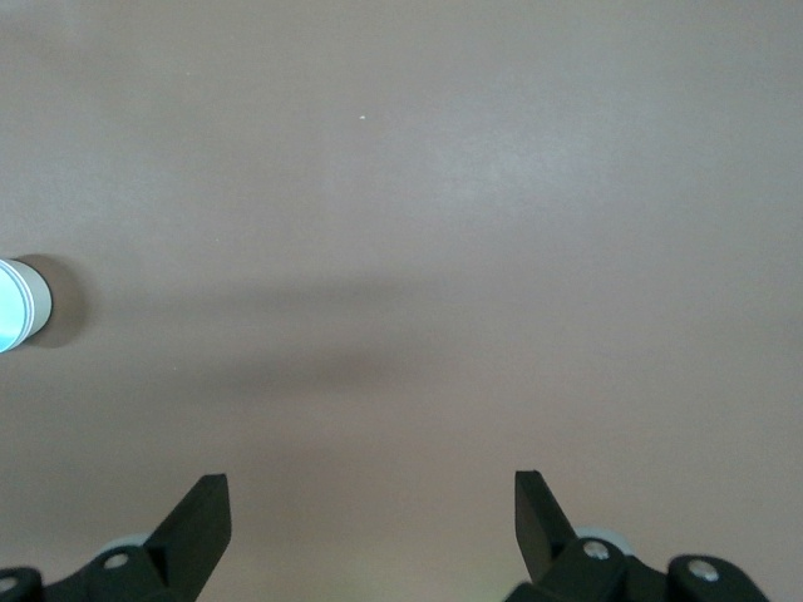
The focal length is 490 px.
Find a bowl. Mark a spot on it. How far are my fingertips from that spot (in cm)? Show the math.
Where the fingertips would meet: at (372, 479), depth: about 16.4 cm
Bowl: at (15, 305), depth: about 54.5 cm
Ahead = object depth - fingertip depth = 54.5 - 16.4 = 38.1 cm
Right of the fingertips: about -43.0 cm
Down from the fingertips: about -5.7 cm
Total distance = sqrt(ahead^2 + right^2 + down^2) = sqrt(38.1^2 + (-43.0)^2 + (-5.7)^2) = 57.7 cm
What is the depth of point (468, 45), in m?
0.55
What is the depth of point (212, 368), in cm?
62.2
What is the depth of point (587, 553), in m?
0.10
